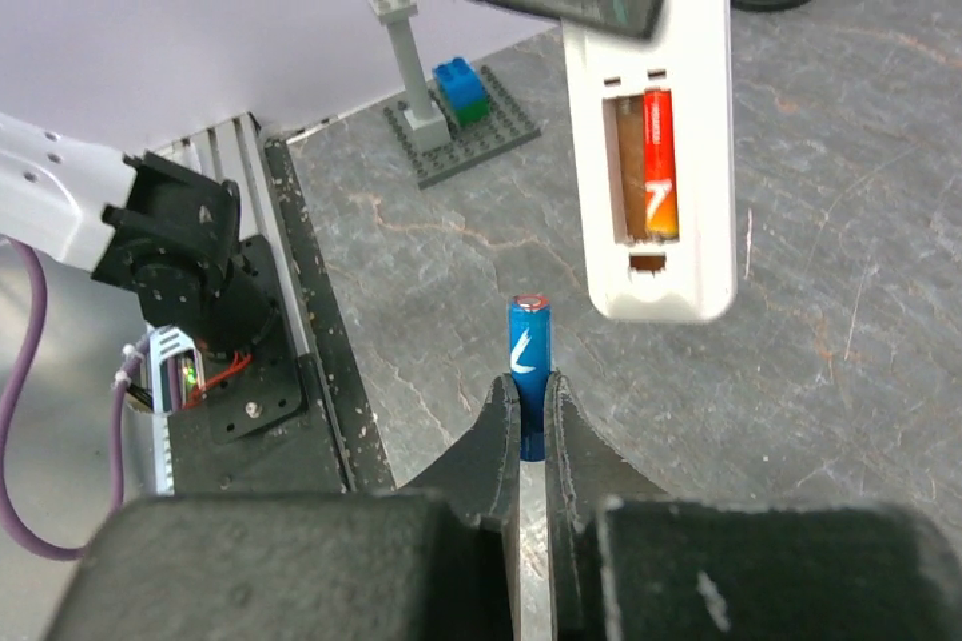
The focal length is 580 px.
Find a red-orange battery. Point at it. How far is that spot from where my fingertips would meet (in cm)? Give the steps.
Where the fingertips would meet: at (535, 388), depth ≈ 14.9 cm
Red-orange battery: at (655, 100), depth ≈ 16.5 cm
Ahead = object depth − fingertip depth = 16.5 − 14.9 = 1.6 cm
Right of the fingertips ≈ 3.4 cm
Down from the fingertips ≈ -8.1 cm
Distance = √(ahead² + right² + down²) = √(1.6² + 3.4² + (-8.1)²) = 8.9 cm
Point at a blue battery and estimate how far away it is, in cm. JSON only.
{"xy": [529, 307], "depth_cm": 13.8}
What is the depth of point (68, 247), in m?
0.333
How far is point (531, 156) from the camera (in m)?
0.538
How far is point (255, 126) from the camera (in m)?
0.658
